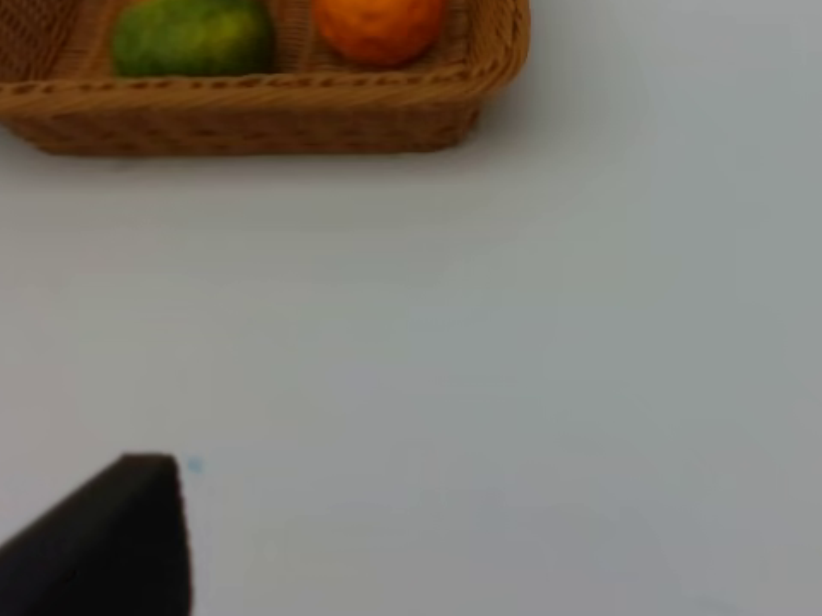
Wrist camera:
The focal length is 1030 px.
the tan basket at (261, 108) depth along approach from the fingertips	36.7 cm
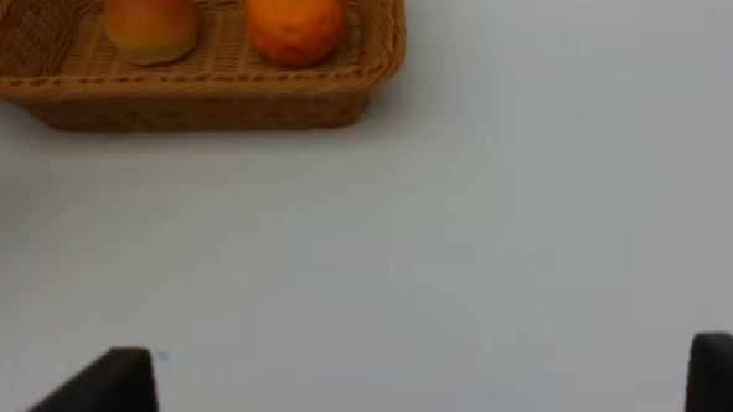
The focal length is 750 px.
the tan basket at (372, 73) depth along approach from the fingertips	37.4 cm
